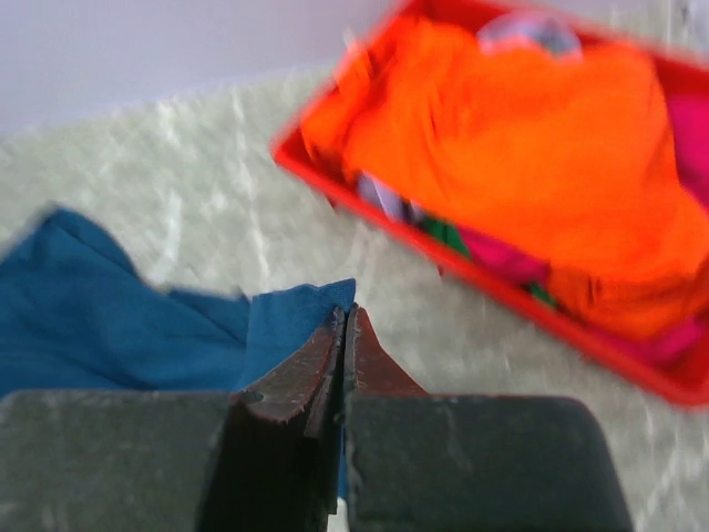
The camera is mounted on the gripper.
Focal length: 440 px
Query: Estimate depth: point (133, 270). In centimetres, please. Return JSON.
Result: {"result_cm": 53.0}
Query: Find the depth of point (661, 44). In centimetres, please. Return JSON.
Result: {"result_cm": 50.6}
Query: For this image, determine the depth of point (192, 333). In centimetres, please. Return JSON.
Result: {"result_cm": 42.9}
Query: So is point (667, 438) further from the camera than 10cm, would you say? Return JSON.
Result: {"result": true}
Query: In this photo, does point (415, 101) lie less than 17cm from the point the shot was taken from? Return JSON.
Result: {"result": false}
